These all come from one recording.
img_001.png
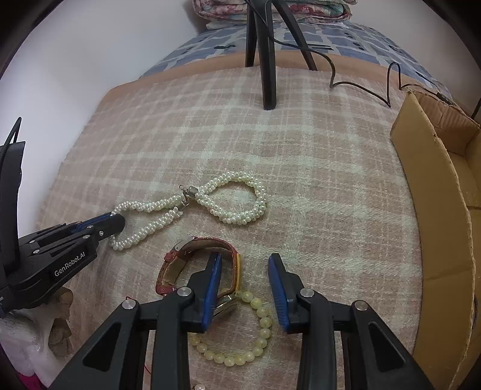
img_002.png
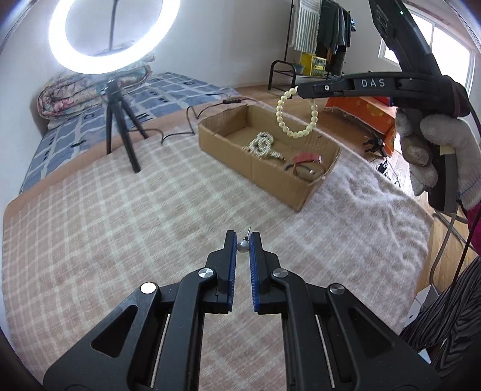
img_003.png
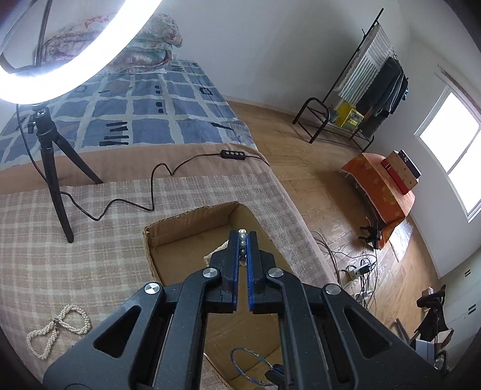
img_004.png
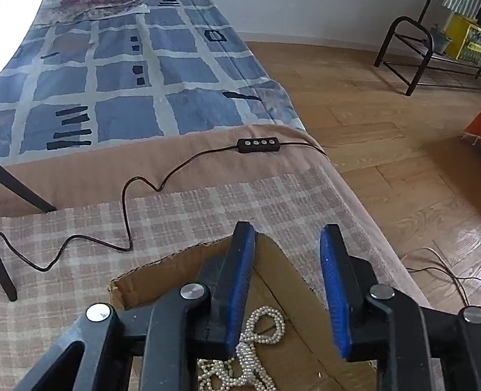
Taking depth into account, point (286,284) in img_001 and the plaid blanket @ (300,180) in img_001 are 3.4 inches apart.
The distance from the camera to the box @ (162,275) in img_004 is 11.4 inches.
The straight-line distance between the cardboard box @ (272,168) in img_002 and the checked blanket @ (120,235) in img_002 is 10.0 inches.
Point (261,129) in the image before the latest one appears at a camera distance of 55.0 inches.
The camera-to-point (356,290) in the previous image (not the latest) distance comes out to 29.1 inches.
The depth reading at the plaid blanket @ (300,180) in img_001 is 5.5 inches.
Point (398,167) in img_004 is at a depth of 41.3 inches.
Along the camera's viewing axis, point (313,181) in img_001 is 5.5 inches out.
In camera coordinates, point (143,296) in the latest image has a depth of 11.7 inches.
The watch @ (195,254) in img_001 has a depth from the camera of 5.2 inches.
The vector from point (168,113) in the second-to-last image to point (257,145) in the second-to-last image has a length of 30.4 inches.
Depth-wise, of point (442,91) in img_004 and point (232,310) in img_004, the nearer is point (232,310) in img_004.
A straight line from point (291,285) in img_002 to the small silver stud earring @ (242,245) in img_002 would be 2.1 inches long.
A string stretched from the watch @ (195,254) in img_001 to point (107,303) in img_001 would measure 4.6 inches.
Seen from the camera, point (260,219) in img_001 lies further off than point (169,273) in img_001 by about 0.8 inches.
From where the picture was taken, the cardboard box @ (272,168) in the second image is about 10.7 inches away.
